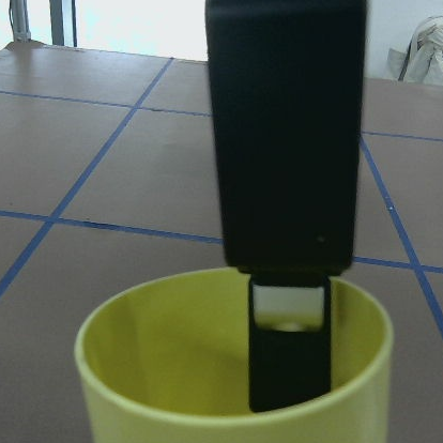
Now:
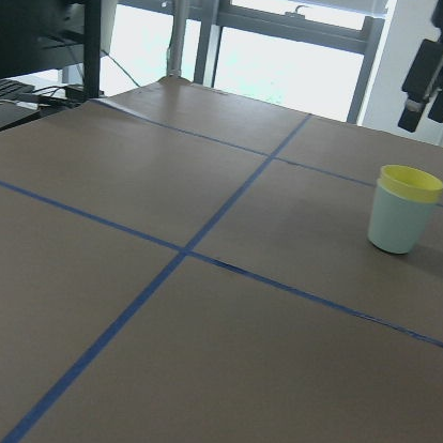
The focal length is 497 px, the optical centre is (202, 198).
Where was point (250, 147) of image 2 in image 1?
[113, 101]
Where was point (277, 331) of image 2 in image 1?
[153, 276]
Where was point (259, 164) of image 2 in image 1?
[123, 116]
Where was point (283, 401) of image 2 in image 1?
hidden
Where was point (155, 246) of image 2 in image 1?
[19, 221]
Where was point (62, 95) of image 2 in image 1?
out of view
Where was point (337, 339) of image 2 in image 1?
hidden
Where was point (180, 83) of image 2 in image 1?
[31, 47]
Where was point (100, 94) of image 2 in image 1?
out of view
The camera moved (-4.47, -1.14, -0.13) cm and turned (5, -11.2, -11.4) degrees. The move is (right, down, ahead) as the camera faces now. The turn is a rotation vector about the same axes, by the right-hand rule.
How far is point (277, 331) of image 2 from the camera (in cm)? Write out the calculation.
Same point in image 1: (153, 276)
Lens distortion: small
Corrected for the turn = (153, 276) rotated by (-5, 11.2, 11.4) degrees = (231, 319)
Shift in x = 231 - 277 = -46 px
Pixels from centre = 231 - 202 = 29 px
Depth = (focal length × move right - pixels from centre × move ahead) / shift = (497 × (-4.47) - 29 × (-0.13)) / (-46) = (-2221.59 - (-3.77)) / (-46) = -2217.82 / (-46) = 48.2 cm
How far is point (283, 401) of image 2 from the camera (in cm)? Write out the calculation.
Same point in image 1: hidden, so can't triangulate
Depth by eye ≈ 40.1 cm
